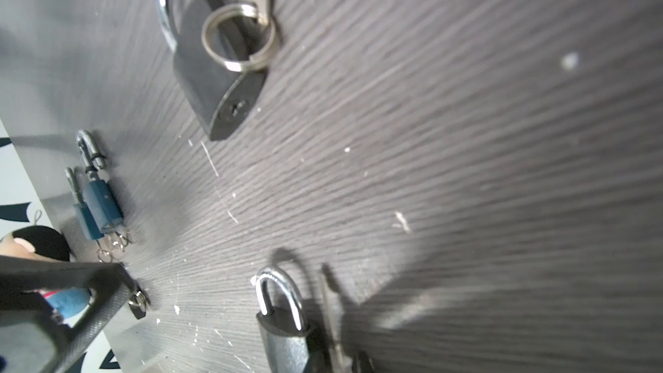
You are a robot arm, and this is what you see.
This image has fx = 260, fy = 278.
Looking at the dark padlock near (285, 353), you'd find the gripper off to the right in this shot.
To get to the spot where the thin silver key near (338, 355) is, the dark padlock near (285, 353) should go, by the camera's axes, 21 millimeters to the right, 1 millimeter down and 1 millimeter forward.
